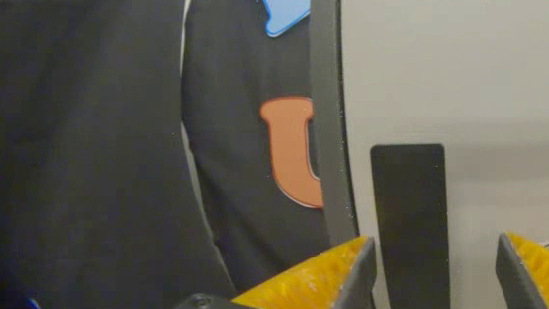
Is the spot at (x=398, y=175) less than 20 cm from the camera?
yes

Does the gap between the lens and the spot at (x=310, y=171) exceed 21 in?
yes

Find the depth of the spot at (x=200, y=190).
about 116.0 cm

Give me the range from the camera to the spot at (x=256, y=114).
about 98.4 cm

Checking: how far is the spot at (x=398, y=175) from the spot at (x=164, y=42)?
about 108.4 cm

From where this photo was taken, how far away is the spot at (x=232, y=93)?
about 103.6 cm

